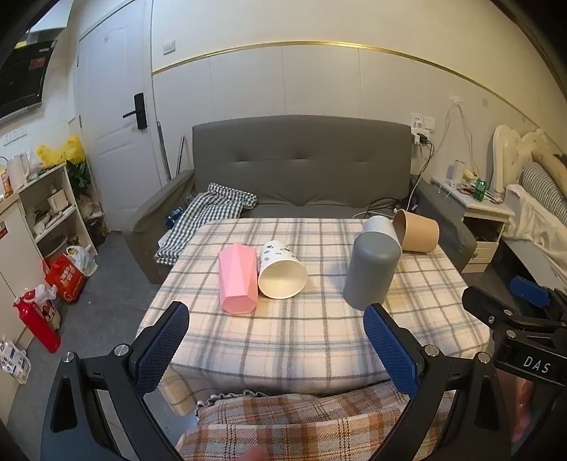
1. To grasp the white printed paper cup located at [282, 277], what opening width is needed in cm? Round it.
The span of the white printed paper cup located at [282, 277] from edge to edge is 7 centimetres.
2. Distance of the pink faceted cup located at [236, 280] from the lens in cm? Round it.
The camera's distance to the pink faceted cup located at [236, 280] comes out to 29 centimetres.
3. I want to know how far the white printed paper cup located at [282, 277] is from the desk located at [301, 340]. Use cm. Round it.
distance from the white printed paper cup located at [282, 277] to the desk is roughly 10 centimetres
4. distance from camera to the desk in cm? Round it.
The desk sits 26 centimetres from the camera.
